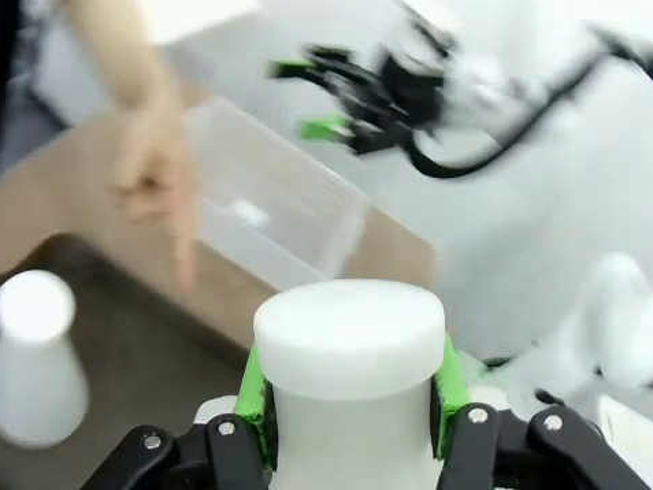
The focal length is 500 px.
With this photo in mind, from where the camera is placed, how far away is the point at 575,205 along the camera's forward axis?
1498 mm

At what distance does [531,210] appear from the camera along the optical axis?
61.45 inches

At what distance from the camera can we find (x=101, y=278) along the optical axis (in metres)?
0.506

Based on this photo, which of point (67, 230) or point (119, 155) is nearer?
point (67, 230)

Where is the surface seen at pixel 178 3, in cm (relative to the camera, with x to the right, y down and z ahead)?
(-36.0, -57.8, 106.2)

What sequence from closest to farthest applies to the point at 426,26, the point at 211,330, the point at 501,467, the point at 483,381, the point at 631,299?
the point at 501,467 → the point at 426,26 → the point at 211,330 → the point at 631,299 → the point at 483,381

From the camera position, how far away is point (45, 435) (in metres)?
0.358

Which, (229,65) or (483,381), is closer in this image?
(483,381)

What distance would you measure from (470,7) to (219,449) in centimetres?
144.9

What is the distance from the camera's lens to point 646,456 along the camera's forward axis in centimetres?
104.6

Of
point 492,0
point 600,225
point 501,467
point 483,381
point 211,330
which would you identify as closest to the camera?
point 501,467

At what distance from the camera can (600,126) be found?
1342 mm

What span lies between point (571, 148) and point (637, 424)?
2.823 ft

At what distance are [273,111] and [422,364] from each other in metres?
1.601

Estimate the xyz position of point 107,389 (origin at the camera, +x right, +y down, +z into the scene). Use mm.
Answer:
(-217, 145, 446)

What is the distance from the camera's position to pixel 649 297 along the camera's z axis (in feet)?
2.084

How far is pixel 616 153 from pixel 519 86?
1139 millimetres

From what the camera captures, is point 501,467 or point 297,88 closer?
point 501,467

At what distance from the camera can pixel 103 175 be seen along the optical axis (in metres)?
0.617

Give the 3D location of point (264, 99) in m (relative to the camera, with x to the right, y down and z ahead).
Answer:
(-0.209, -0.489, 1.613)

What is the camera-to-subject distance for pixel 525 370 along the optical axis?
2.645ft

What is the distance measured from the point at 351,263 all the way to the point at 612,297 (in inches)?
16.39

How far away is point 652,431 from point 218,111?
54.21 inches
